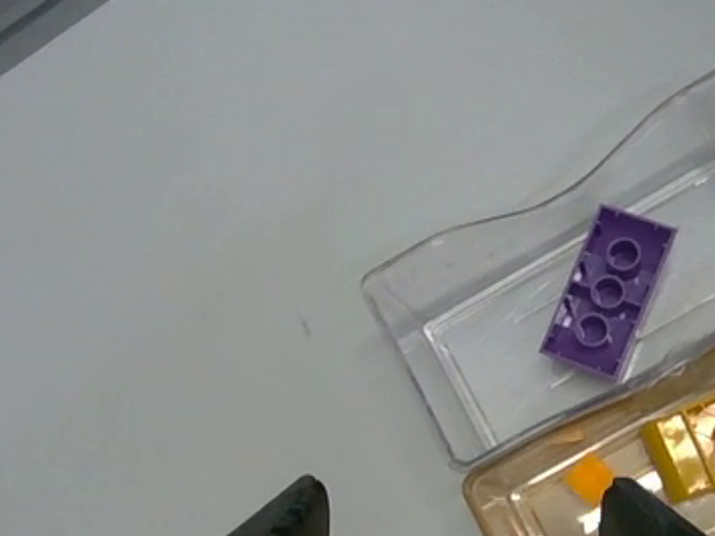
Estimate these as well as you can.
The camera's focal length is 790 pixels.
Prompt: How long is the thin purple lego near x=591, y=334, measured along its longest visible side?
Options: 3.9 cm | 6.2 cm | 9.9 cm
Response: 6.2 cm

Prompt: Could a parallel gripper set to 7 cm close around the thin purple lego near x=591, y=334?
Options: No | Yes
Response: Yes

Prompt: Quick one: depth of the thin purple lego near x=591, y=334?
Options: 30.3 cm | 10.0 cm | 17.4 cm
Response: 30.3 cm

